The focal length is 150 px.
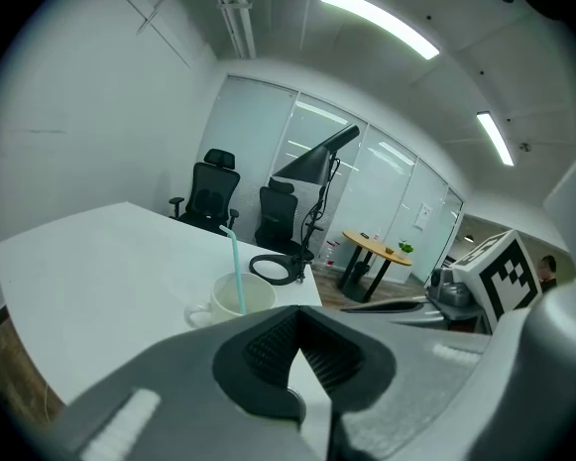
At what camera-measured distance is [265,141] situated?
5.928 feet

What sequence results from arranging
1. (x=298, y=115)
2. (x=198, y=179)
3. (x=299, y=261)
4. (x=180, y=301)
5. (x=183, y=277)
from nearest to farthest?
1. (x=180, y=301)
2. (x=183, y=277)
3. (x=299, y=261)
4. (x=198, y=179)
5. (x=298, y=115)

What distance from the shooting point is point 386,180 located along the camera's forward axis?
1972mm

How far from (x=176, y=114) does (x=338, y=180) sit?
225.6 centimetres

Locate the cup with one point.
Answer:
(238, 300)

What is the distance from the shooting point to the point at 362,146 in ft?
5.984

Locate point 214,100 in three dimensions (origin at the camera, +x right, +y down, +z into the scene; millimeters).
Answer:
(-1051, -1820, 1604)

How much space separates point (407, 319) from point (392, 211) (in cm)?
260.8

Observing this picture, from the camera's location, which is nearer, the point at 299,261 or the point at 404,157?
the point at 299,261

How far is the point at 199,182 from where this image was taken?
142.3cm

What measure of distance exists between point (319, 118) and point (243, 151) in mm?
1122

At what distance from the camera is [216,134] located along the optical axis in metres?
1.749

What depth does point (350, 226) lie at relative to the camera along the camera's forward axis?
2.147 m

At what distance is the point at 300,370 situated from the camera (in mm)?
185

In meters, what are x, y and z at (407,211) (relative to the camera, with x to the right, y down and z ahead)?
(2.048, -0.328, 2.121)

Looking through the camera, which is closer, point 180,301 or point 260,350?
point 260,350

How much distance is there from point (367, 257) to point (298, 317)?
7.335 ft

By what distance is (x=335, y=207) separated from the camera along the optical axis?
2.062 meters
